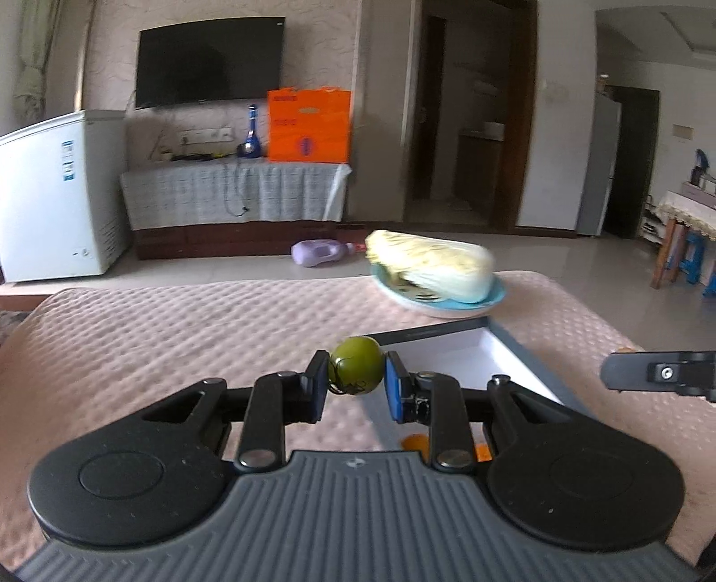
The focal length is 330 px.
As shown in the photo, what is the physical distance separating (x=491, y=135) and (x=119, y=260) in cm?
306.0

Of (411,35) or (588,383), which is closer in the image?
(588,383)

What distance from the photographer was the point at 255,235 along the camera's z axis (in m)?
1.670

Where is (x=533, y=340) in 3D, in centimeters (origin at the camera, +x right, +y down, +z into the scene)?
(23.6, 8.1, 39.9)

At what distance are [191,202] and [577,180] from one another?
118.44 inches

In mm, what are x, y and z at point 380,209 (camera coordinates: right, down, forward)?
(153, -466, 2177)

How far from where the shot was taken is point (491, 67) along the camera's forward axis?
2.882 meters

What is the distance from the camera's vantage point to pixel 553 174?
235.4cm

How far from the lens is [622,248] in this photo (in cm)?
275.6

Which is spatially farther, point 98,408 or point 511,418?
point 98,408

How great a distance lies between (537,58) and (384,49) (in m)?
1.252

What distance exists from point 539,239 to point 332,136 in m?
2.044

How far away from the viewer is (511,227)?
8.229ft

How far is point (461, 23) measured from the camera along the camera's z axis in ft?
8.573

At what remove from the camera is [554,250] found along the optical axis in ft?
7.777

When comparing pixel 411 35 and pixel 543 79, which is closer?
pixel 411 35

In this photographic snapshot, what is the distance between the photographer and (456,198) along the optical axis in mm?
3432
